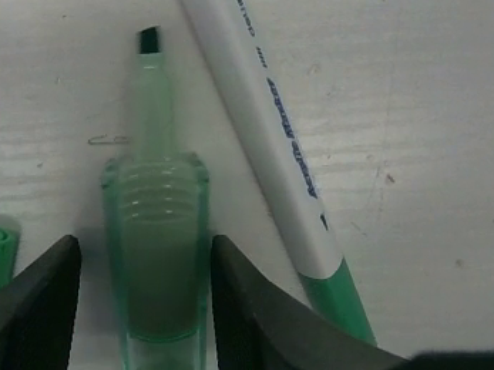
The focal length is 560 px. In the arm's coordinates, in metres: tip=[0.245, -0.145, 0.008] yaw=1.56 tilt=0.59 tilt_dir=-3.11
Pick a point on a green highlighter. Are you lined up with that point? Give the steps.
Green highlighter: at (155, 185)
Where the gripper would land: (139, 275)
Offset right in the picture ≈ 0.005 m
Offset up in the picture ≈ 0.027 m
Picture right, in the arm's axes = (cos(yaw), sin(yaw)) = (cos(1.56), sin(1.56)) = (0.011, 1.000)
Picture up, in the arm's axes = (-sin(yaw), cos(yaw)) = (-1.000, 0.011)
Move = offset right × picture right + offset up × picture up = 0.005 × (0.011, 1.000) + 0.027 × (-1.000, 0.011) = (-0.027, 0.005) m
Goal = tip + move = (0.245, -0.145) + (-0.027, 0.005) = (0.218, -0.140) m
Length of the move = √((-0.027)² + 0.005²) = 0.027 m
Lined up (within 0.02 m)? 0.027 ≥ 0.02, so no
